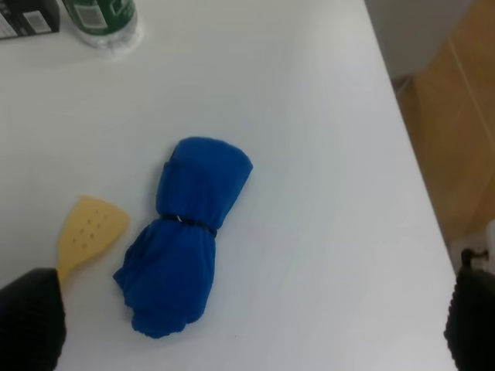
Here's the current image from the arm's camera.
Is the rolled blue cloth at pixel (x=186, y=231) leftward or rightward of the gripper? left
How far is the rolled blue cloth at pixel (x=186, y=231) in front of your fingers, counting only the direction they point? 9.0 in
